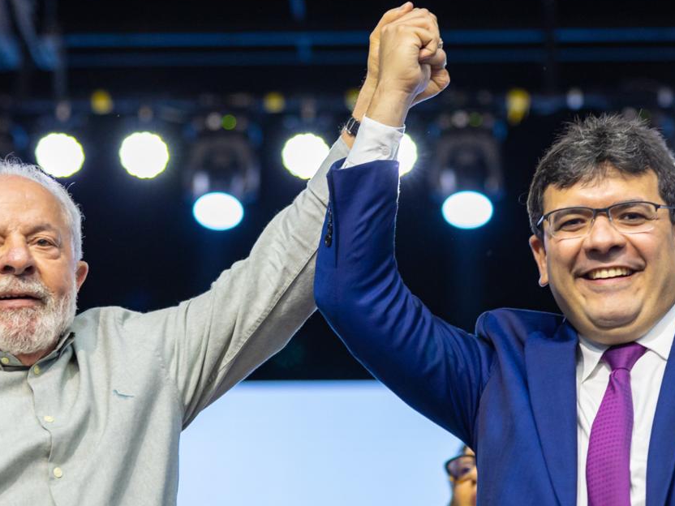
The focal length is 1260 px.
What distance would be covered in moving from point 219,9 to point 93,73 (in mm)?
755

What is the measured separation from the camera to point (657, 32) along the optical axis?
4.93 m

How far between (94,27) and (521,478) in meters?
3.40

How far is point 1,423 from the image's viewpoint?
2325 millimetres

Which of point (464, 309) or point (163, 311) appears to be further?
point (464, 309)

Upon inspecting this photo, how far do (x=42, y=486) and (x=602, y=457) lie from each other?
100 cm

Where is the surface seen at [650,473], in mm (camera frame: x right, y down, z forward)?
(518, 365, 2096)

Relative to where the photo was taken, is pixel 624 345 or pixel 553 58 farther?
pixel 553 58

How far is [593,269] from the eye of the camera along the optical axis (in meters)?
2.30

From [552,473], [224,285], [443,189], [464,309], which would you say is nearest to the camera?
[552,473]

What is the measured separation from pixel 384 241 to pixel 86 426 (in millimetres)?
668

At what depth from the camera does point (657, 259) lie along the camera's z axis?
2297mm

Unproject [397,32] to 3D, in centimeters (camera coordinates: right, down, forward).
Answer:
(11, -41, 235)

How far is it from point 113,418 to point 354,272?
545 mm

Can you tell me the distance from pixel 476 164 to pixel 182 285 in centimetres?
161

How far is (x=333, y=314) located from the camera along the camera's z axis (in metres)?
2.26

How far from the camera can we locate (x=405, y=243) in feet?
18.5

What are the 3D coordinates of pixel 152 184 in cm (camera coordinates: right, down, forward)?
(-82, -30, 558)

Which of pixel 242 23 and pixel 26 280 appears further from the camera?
pixel 242 23

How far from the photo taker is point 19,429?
2321 millimetres

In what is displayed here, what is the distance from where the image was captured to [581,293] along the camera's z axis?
2305mm

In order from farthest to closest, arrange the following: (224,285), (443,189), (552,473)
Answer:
(443,189), (224,285), (552,473)

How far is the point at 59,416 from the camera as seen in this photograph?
2.35m
